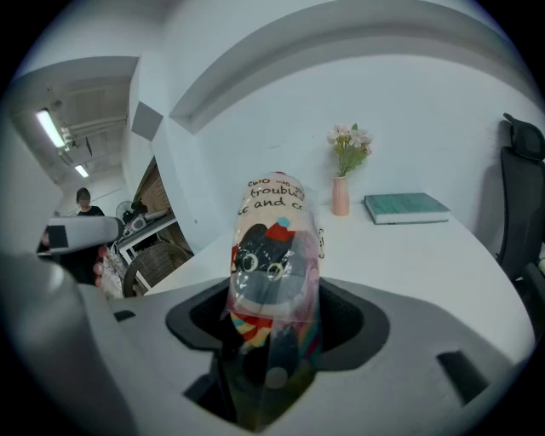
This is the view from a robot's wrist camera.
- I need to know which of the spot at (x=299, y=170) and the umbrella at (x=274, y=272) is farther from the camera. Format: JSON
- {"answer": "spot at (x=299, y=170)"}
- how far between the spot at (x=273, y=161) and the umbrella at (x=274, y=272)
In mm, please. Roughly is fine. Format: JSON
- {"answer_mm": 561}
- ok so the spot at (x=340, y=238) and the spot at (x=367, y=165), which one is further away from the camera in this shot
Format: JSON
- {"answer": "spot at (x=367, y=165)"}
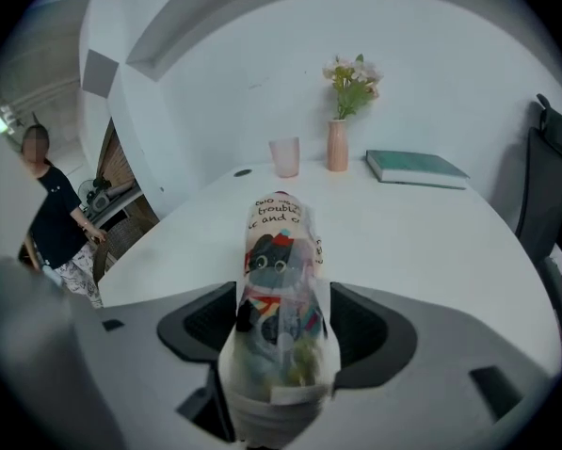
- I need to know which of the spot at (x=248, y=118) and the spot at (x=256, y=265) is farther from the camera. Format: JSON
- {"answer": "spot at (x=248, y=118)"}
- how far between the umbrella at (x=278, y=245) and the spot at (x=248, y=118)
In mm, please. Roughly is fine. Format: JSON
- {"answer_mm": 532}
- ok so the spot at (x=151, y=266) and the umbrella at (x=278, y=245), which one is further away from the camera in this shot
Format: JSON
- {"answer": "spot at (x=151, y=266)"}
